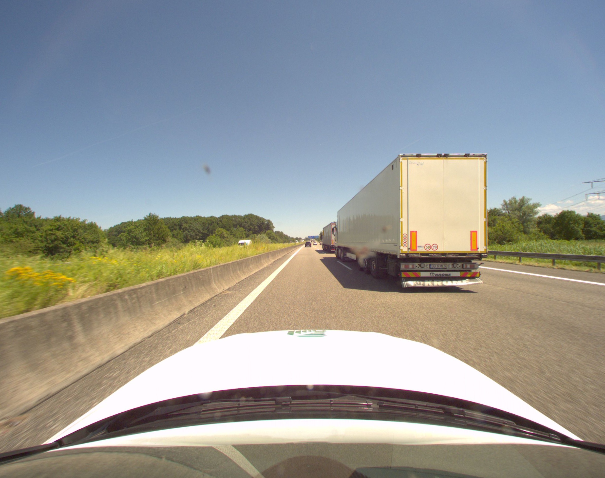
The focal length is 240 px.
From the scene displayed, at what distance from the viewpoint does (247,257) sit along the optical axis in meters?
11.8

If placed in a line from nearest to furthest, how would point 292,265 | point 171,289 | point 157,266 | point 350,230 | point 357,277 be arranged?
point 171,289
point 157,266
point 357,277
point 350,230
point 292,265

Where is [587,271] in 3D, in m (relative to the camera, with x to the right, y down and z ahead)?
(12.93, 1.47, 10.76)

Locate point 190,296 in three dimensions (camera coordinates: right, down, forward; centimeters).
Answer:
(-265, 135, 568)

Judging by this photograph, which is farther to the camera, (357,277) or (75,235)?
(75,235)

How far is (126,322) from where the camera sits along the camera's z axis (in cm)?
371

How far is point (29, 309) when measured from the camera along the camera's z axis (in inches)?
110

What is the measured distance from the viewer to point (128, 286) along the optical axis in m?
4.22

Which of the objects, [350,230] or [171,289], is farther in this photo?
[350,230]

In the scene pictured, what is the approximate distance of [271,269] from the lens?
1339 cm

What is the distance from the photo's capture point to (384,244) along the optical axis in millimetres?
8288

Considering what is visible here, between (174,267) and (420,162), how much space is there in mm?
6496

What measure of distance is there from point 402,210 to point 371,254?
3.88 meters

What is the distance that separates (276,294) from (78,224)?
55.5 meters

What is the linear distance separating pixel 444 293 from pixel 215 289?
6498 mm

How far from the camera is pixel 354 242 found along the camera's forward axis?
528 inches

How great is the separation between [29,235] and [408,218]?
180 ft

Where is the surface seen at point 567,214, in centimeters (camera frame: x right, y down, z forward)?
(7209, -661, 6457)

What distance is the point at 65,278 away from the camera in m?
3.16

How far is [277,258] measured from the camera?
70.3 feet

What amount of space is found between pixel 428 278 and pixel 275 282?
17.0 feet

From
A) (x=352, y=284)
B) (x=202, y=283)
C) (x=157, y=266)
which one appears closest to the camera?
(x=157, y=266)

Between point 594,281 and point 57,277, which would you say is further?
point 594,281
